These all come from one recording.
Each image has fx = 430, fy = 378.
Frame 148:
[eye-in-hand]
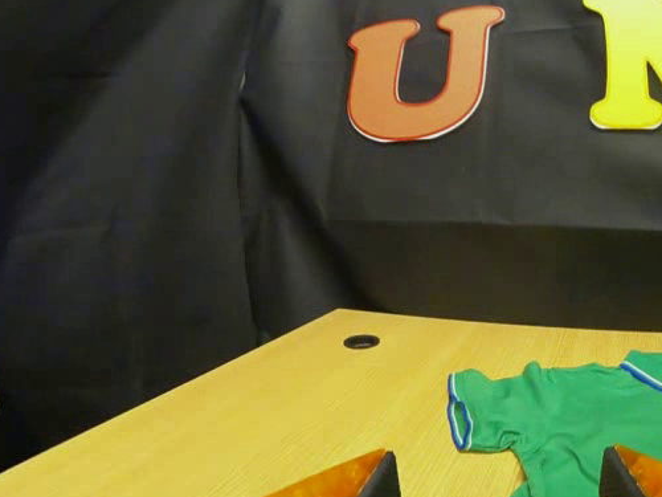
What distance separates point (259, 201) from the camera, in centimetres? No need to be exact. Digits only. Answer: 85
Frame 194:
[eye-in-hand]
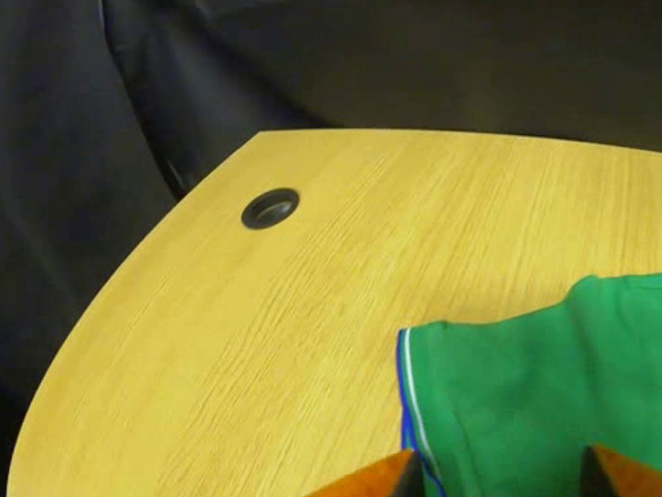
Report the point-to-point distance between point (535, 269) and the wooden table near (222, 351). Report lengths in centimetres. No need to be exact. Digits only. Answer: 20
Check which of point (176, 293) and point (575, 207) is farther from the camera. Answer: point (176, 293)
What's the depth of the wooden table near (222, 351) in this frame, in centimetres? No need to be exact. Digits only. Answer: 26
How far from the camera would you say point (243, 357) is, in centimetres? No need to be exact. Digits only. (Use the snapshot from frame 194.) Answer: 25
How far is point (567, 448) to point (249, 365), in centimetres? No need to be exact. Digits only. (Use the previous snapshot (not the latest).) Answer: 42
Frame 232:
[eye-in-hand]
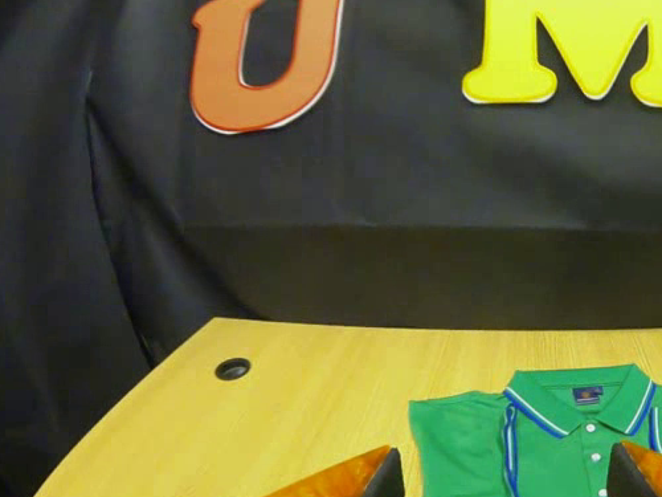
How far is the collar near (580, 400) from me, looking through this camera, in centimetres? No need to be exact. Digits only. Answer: 35
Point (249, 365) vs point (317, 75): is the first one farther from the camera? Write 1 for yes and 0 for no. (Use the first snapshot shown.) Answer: 0
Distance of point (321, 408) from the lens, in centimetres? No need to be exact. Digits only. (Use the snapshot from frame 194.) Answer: 20
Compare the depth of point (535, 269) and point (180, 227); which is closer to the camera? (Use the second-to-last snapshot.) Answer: point (535, 269)
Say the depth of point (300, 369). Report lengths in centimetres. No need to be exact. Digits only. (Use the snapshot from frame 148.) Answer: 53
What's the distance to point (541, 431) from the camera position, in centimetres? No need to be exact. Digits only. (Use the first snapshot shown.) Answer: 30
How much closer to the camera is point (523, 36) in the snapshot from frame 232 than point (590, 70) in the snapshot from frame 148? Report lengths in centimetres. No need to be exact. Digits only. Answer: 10
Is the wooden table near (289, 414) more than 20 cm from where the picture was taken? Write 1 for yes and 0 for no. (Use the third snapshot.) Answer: 1
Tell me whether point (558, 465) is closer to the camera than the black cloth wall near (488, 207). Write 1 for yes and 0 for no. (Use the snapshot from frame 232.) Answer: 1
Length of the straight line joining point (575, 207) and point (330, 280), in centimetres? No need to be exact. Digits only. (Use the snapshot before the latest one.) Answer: 17
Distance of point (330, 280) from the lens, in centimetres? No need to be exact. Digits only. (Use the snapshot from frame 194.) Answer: 27
